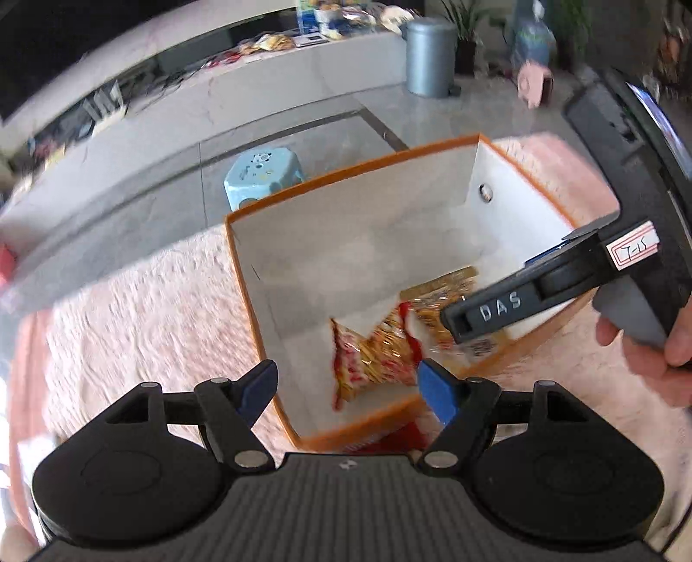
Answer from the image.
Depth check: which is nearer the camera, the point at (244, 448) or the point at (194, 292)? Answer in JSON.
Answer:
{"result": "point at (244, 448)"}
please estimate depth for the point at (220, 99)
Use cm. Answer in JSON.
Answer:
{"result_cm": 118.9}
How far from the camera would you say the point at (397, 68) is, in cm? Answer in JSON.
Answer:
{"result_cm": 134.9}
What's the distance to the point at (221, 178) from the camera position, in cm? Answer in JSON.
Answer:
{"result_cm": 114.8}
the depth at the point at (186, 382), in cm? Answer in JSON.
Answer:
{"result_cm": 31.1}
